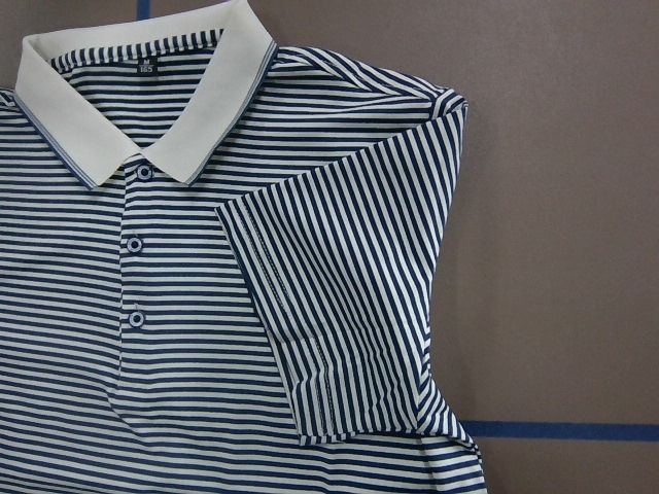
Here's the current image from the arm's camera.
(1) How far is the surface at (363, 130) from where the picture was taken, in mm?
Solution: 307
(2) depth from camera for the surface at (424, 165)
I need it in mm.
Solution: 291
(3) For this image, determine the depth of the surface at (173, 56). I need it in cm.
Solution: 32.8
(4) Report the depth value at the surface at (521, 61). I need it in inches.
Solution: 11.8
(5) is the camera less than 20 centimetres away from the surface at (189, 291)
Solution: nope
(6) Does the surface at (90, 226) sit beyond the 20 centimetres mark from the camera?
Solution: yep
